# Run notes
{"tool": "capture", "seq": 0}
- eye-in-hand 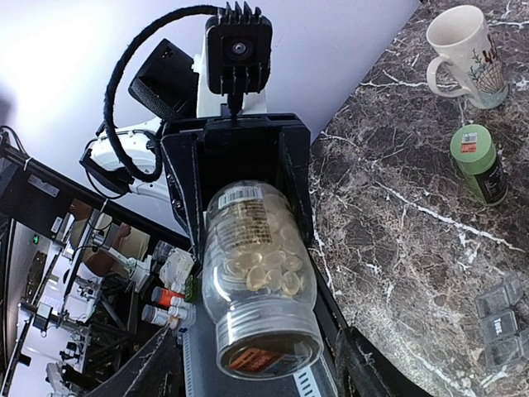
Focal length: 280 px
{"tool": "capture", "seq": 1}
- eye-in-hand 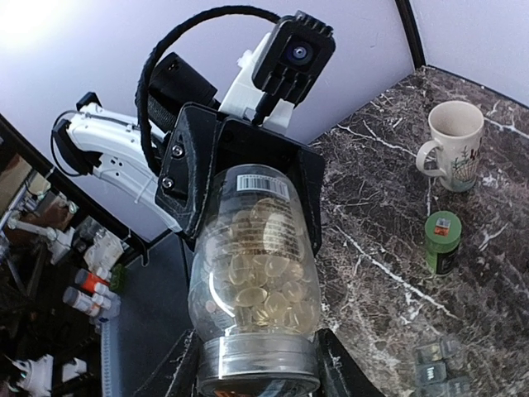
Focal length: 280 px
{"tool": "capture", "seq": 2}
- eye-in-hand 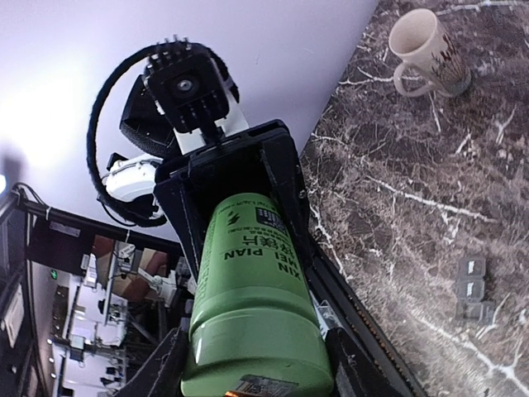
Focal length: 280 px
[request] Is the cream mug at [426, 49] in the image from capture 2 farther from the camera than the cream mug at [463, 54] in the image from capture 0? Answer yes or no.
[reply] yes
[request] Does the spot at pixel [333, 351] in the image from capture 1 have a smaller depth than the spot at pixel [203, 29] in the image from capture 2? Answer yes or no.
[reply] yes
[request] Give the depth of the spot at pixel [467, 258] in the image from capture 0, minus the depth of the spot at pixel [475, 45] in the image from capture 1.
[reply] -199 mm
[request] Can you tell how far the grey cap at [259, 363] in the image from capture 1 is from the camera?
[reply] around 68 mm
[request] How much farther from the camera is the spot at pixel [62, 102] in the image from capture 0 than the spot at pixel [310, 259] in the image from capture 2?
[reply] 409 mm
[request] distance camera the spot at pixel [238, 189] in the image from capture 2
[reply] around 191 mm
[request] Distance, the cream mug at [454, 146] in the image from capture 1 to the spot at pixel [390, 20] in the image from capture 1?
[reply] around 525 mm
